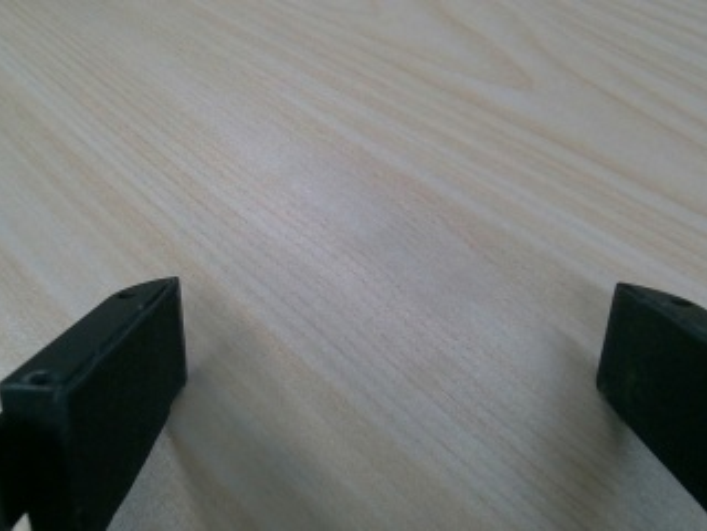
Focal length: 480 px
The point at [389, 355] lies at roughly 102 mm from the camera.
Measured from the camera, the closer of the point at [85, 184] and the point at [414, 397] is the point at [414, 397].
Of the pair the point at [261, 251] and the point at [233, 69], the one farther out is the point at [233, 69].
